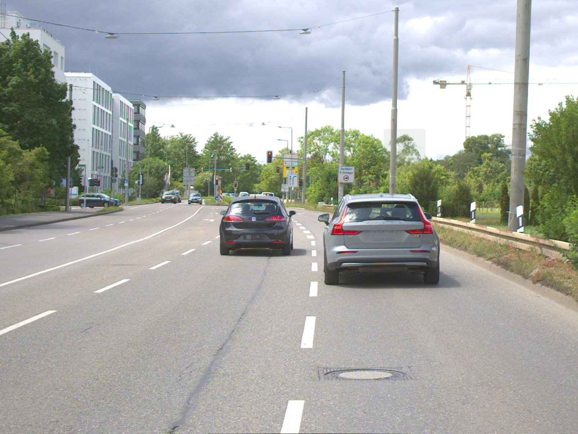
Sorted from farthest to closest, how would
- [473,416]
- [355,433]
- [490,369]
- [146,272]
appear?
[146,272] → [490,369] → [473,416] → [355,433]

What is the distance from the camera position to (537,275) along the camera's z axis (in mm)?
19236

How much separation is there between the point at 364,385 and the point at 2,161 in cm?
5771

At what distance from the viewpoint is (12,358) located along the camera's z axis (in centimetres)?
1120

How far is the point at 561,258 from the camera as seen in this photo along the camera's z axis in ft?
65.7

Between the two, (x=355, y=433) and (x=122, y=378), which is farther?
(x=122, y=378)

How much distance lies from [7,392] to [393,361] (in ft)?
11.6

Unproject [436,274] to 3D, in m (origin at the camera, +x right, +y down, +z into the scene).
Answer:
(2.32, 0.90, 19.42)

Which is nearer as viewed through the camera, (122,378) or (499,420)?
(499,420)

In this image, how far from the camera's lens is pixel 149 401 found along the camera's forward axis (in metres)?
9.05

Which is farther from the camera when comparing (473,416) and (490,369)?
(490,369)

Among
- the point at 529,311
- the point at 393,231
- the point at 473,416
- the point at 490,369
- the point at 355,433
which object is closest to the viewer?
the point at 355,433

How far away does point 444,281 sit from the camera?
768 inches

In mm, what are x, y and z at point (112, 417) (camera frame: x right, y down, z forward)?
(-1183, 1340, 8334)

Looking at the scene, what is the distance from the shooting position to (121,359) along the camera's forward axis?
11.2 m

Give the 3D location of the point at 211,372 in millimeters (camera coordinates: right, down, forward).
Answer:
(-660, 1308, 10509)

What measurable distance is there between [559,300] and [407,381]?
754 cm

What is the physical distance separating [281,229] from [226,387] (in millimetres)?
19833

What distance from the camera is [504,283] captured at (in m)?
20.3

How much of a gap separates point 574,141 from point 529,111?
579 centimetres

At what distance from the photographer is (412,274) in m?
19.0

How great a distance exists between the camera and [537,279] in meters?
19.3

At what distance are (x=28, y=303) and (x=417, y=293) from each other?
5636 millimetres
